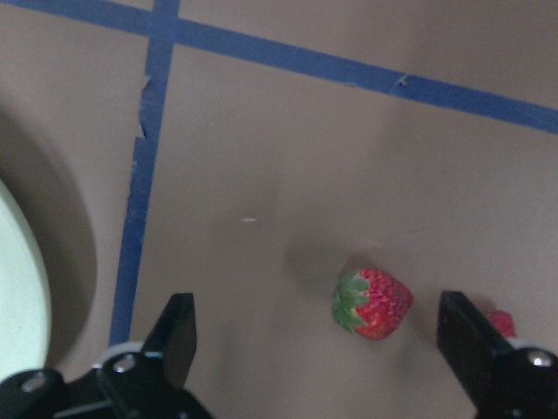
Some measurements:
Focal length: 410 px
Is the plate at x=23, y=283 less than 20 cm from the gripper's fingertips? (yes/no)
yes

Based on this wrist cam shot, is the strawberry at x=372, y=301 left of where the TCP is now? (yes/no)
no

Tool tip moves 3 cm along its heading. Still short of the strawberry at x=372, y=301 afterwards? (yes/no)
no

